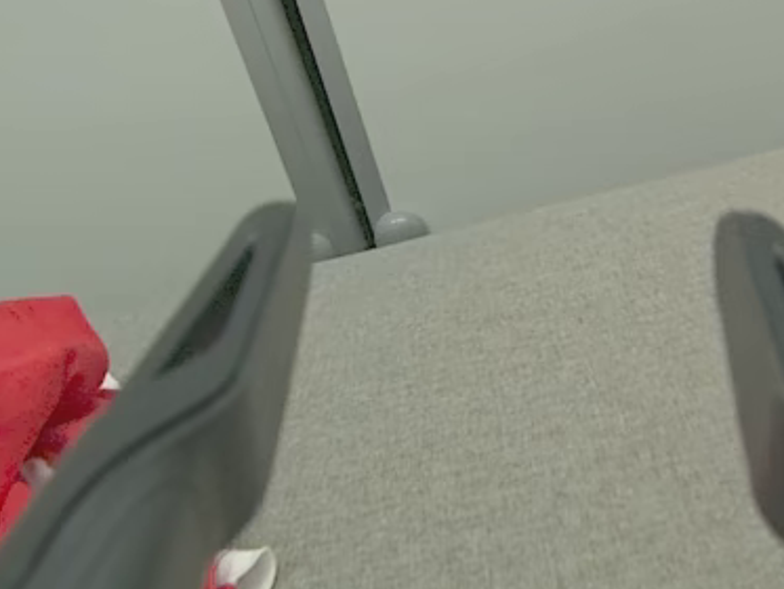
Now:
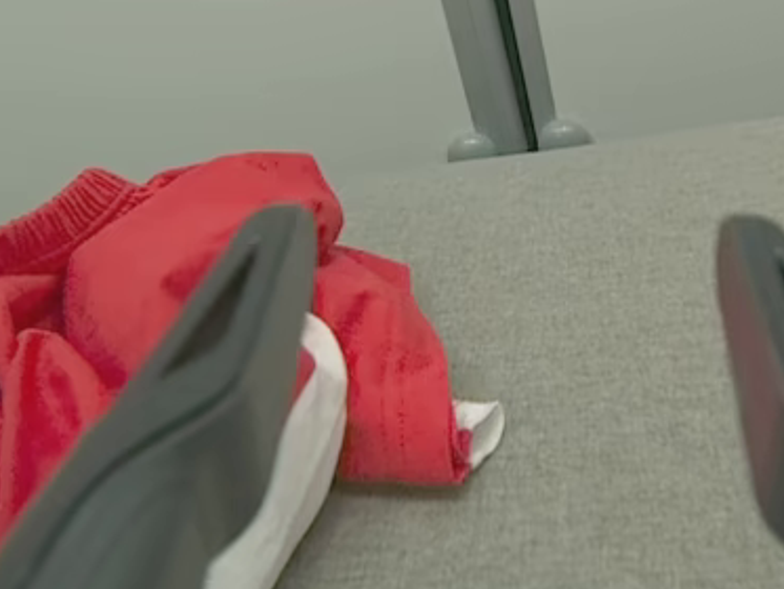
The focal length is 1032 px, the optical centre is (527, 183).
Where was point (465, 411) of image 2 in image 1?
[230, 562]
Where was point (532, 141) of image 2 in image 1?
[368, 238]
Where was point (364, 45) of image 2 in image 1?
[181, 156]
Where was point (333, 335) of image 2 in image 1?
hidden
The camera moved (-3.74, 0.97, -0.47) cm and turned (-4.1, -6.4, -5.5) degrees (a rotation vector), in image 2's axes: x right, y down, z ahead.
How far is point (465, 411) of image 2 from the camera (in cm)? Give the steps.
In image 1: (230, 562)
Lens distortion: small
Without the rotation = (230, 562) rotated by (4.1, 6.4, 5.5) degrees = (327, 448)
Disparity in x = 327 − 465 = -138 px
Pixels from centre = 327 − 527 = -200 px
Depth = (focal length × move right − pixels from centre × move ahead) ÷ disparity = (1032 × (-3.74) − (-200) × (-0.47)) ÷ (-138) = (-3859.68 − 94) ÷ (-138) = -3953.68 ÷ (-138) = 28.6 cm
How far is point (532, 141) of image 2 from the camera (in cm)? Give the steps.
In image 1: (368, 238)
Lens distortion: small
Without the rotation = (368, 238) rotated by (4.1, 6.4, 5.5) degrees = (483, 154)
Disparity in x = 483 − 532 = -49 px
Pixels from centre = 483 − 527 = -44 px
Depth = (focal length × move right − pixels from centre × move ahead) ÷ disparity = (1032 × (-3.74) − (-44) × (-0.47)) ÷ (-49) = (-3859.68 − 20.68) ÷ (-49) = -3880.36 ÷ (-49) = 79.2 cm
